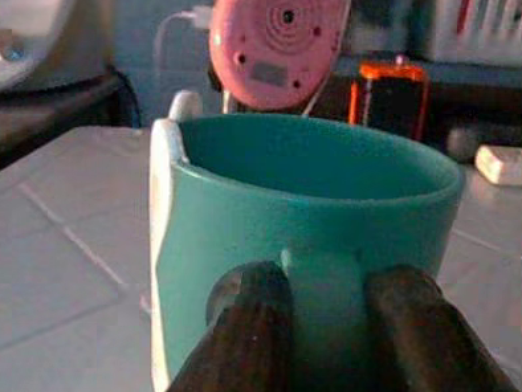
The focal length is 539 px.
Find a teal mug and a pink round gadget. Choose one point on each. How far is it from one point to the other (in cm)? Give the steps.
Teal mug: pixel (305, 236), depth ≈ 10.4 cm
Pink round gadget: pixel (292, 24), depth ≈ 50.9 cm
Difference across the image ≈ 21.6 cm
Depth difference = 50.9 − 10.4 = 40.5 cm
Straight-line distance = √(difference across the image² + depth difference²) = √(21.6² + 40.5²) = 45.9 cm
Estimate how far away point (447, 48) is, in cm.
55.4
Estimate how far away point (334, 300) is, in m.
0.089
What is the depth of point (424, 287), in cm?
8.6
